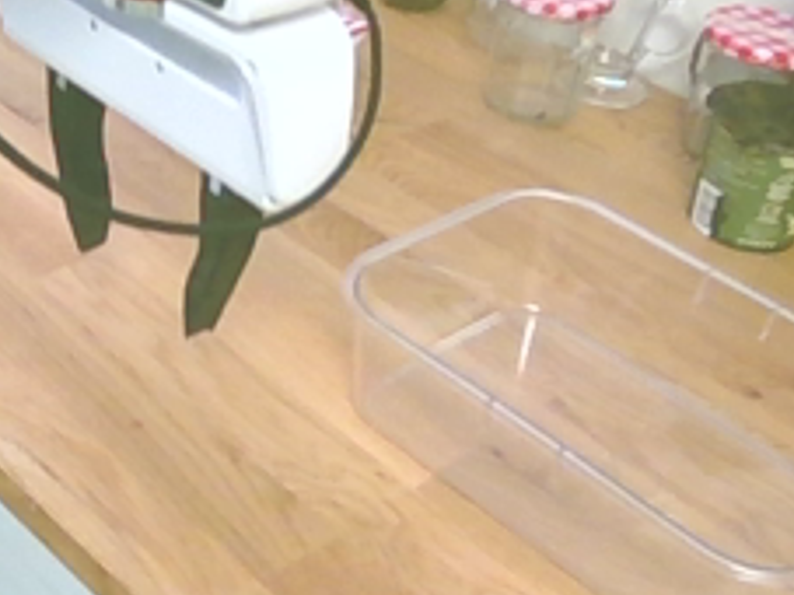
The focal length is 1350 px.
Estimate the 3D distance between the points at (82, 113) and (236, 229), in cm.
10.0
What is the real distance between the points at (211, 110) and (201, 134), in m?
0.014
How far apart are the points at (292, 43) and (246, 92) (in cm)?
3.0
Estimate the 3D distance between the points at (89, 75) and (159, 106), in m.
0.049
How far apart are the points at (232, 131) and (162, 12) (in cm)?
5.9
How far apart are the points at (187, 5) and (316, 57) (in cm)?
5.4
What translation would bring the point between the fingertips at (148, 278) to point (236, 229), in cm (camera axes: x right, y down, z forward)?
4.5, -1.8, -6.7
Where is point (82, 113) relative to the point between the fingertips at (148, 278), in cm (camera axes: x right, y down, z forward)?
-2.8, -7.5, -3.1
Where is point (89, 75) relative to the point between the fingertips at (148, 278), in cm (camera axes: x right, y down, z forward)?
-2.1, -8.8, -6.0
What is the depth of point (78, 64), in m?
0.607
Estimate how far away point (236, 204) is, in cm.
58.5
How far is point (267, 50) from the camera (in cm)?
50.4
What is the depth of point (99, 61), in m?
0.595
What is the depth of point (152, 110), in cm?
57.9
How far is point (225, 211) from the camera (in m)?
0.583
